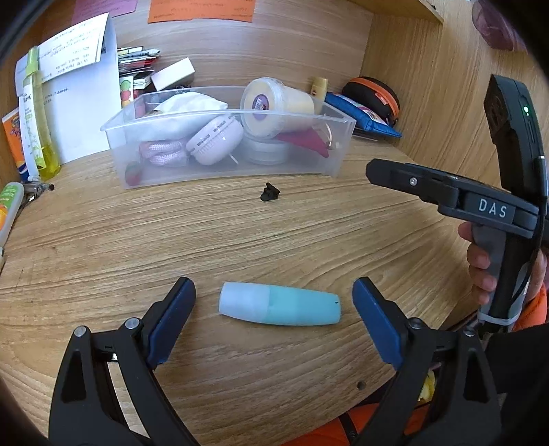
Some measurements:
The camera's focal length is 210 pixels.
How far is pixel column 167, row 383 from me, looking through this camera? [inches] 3 inches
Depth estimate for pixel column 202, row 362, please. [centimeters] 9 centimeters
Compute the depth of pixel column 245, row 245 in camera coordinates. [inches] 6 inches
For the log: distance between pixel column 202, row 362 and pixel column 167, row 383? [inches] 1 inch
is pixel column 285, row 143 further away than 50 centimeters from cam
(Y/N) N
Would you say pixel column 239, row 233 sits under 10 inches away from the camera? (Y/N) Y
